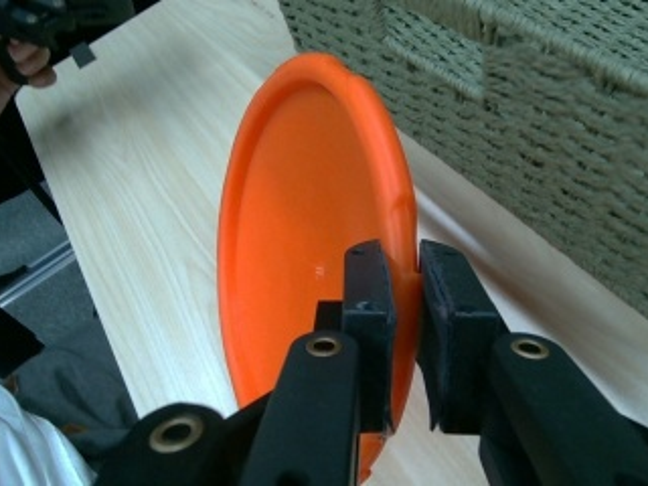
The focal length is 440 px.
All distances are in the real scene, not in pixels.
How far would I have to move to get from pixel (547,361) to pixel (79,310) in a straight line? Answer: Approximately 1414 millimeters
Length of the straight line joining pixel (403,426) and pixel (92,148)? Answer: Approximately 374 millimeters
Pick the farther one: pixel (126,235) or pixel (79,310). Answer: Pixel (79,310)
From where this photo was taken, how far away is pixel (25,254)? Answer: Approximately 1464 millimeters
How far do you reckon pixel (79,438) is from pixel (25,254)? Answer: Approximately 1345 millimeters
Which is nearer to us in this shot, pixel (92,148) or pixel (403,426)? Answer: Pixel (403,426)
